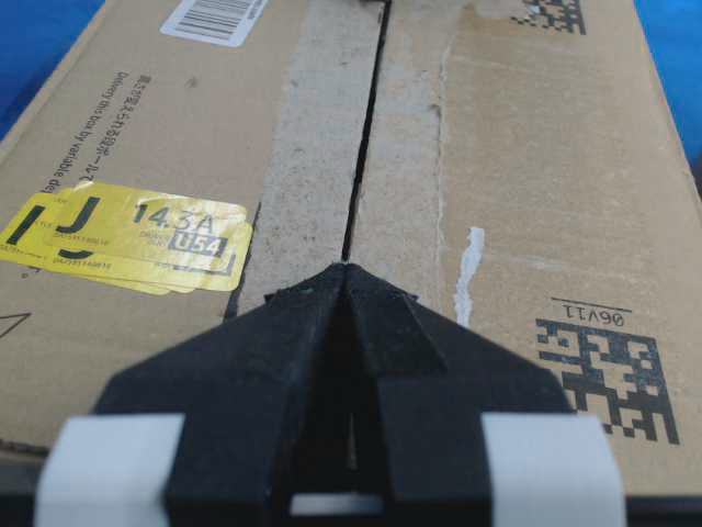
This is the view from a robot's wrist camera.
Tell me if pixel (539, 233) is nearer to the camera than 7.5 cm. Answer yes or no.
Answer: no
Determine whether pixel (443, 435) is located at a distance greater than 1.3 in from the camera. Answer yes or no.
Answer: yes
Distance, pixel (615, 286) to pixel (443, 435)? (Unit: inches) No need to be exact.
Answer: approximately 4 in
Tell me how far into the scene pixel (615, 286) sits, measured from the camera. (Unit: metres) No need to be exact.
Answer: approximately 0.16 m
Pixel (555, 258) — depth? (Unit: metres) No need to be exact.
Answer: approximately 0.16 m
